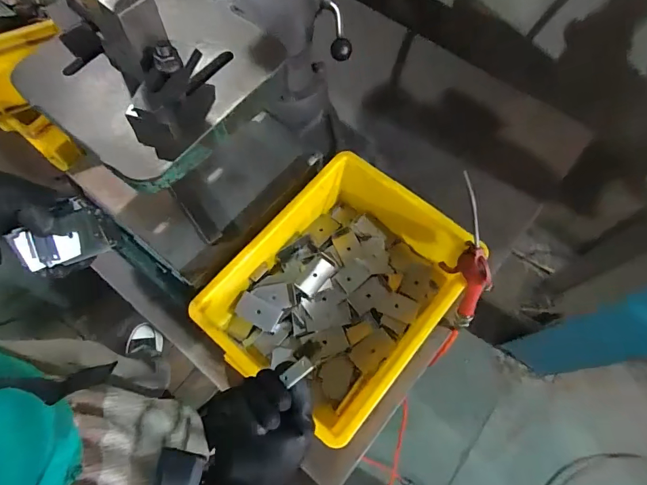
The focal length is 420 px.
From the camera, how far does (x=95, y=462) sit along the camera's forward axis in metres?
0.47

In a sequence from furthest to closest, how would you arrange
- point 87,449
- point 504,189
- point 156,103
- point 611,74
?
point 611,74, point 504,189, point 87,449, point 156,103

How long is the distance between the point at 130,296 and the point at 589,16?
114.8 cm

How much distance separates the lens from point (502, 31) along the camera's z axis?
110.6 cm

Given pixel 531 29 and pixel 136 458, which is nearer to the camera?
pixel 136 458

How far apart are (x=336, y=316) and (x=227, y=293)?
16.4 cm

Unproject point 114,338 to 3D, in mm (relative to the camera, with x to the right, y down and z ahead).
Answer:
(-600, 275, 1160)

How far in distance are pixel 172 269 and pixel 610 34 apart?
1089mm

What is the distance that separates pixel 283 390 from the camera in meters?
0.35

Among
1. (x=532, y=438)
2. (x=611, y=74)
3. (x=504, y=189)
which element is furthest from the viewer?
(x=532, y=438)

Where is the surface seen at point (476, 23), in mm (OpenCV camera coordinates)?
(396, -572, 1121)

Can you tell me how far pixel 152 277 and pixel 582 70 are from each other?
3.643 feet

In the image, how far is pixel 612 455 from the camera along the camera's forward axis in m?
1.26

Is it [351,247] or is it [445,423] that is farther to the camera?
[445,423]

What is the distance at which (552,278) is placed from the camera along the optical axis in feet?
4.62

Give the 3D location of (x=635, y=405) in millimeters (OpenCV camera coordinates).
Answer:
(965, 506, 1337)

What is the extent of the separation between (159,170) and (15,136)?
530 mm

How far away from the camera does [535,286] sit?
1440 mm

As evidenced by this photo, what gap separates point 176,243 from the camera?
2.069 ft

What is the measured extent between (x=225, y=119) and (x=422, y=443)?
116.7cm

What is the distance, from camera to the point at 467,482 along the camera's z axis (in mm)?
1232

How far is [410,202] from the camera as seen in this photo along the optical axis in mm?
619

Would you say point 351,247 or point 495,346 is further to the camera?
point 495,346
